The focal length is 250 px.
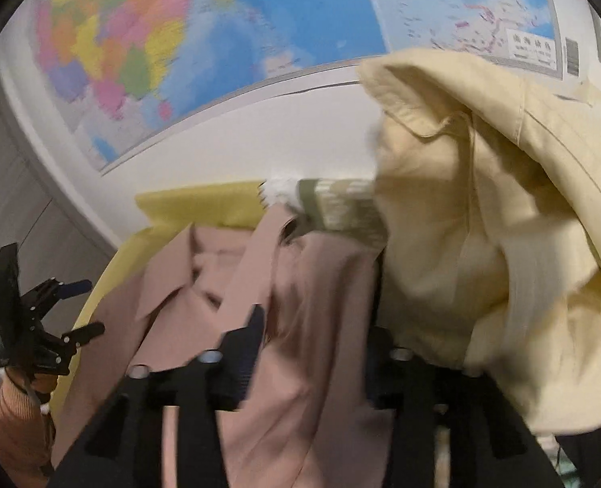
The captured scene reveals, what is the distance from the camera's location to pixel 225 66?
0.183m

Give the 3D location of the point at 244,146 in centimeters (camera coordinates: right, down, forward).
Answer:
(-6.3, -11.1, 26.1)

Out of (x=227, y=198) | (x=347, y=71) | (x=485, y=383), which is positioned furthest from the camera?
(x=227, y=198)

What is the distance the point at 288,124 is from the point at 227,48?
0.099 meters

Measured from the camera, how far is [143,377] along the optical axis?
0.059 meters

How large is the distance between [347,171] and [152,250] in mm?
388

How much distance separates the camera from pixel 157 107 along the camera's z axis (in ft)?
0.827

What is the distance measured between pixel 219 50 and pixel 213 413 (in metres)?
0.260

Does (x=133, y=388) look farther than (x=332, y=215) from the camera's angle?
No

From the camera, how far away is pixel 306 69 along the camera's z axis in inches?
6.51

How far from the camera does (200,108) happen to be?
0.235 metres

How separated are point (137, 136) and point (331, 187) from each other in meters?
0.329

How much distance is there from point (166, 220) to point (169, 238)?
65 mm

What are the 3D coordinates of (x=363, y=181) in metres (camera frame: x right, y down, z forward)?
(0.061, -0.061, 0.230)

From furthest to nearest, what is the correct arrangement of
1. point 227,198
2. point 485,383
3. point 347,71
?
point 227,198
point 347,71
point 485,383

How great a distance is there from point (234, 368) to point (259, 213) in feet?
0.843

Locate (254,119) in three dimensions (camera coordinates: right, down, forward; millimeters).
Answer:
(-47, -127, 227)

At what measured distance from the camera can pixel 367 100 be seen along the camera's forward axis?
0.554ft

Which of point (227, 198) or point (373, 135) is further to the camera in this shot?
point (227, 198)

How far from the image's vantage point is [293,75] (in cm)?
17.4

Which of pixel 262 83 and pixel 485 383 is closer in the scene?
pixel 485 383

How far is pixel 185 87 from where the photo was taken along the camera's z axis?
0.216m

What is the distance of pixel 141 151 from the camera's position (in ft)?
1.124
